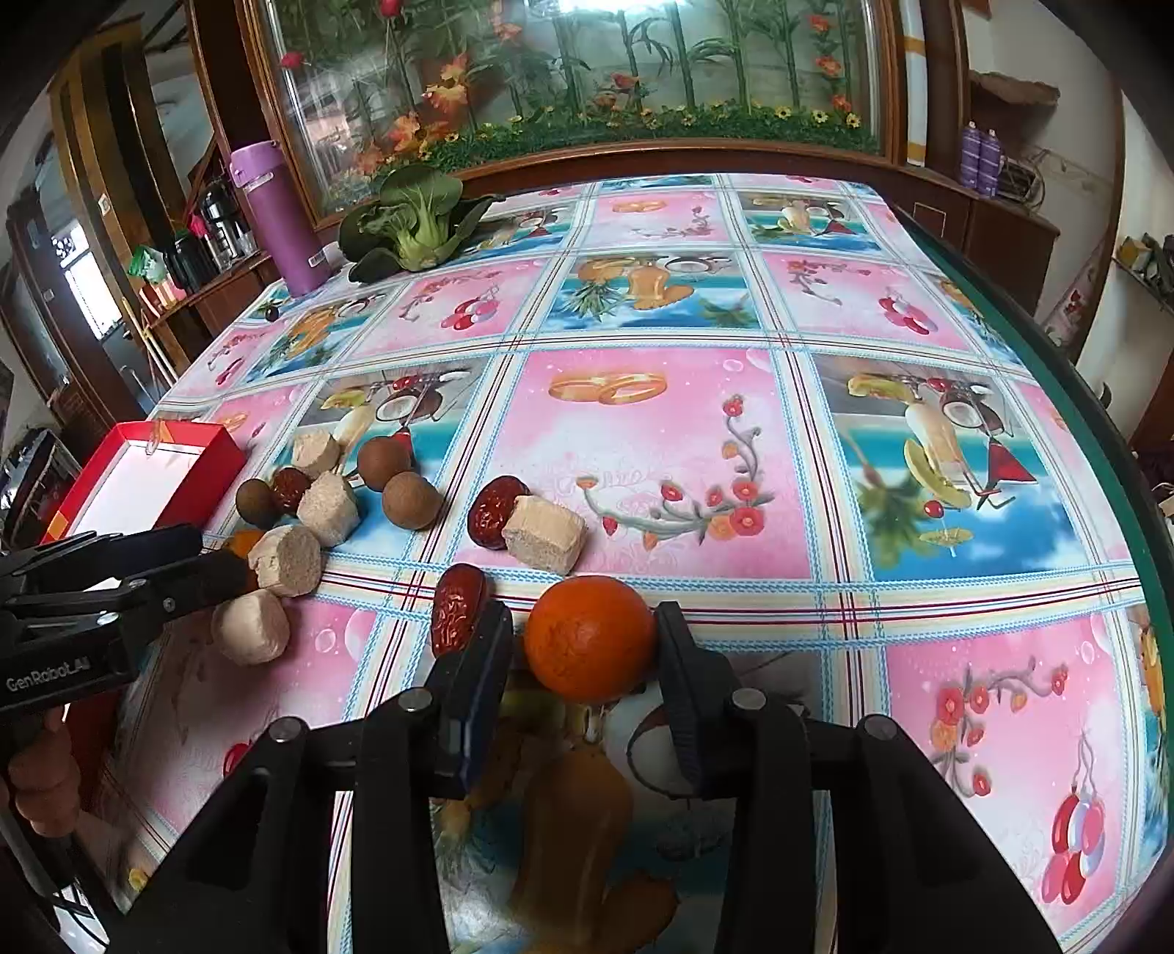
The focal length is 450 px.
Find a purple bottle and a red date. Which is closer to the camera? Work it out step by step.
Purple bottle: at (266, 183), depth ~ 32.4 cm
Red date: at (491, 511), depth ~ 14.5 cm
Comparison: 14.5 < 32.4
Answer: red date
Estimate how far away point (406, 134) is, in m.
0.90
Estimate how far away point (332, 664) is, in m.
0.13
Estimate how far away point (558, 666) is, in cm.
9.6
